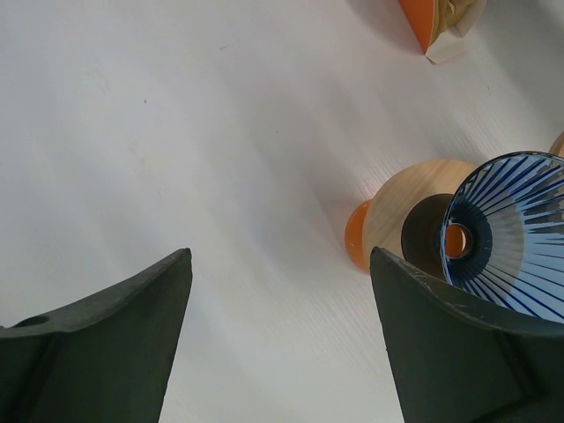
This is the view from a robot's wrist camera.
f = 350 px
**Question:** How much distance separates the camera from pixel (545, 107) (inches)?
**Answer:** That's 16.2 inches.

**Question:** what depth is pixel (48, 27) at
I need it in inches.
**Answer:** Approximately 15.0 inches.

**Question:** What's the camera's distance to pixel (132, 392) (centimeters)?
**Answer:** It's about 9.2 centimeters away.

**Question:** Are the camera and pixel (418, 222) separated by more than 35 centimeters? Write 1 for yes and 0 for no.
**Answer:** 0

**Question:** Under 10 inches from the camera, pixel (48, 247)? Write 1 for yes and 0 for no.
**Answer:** 0

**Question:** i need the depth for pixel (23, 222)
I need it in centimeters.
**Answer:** Approximately 36.8 centimeters.

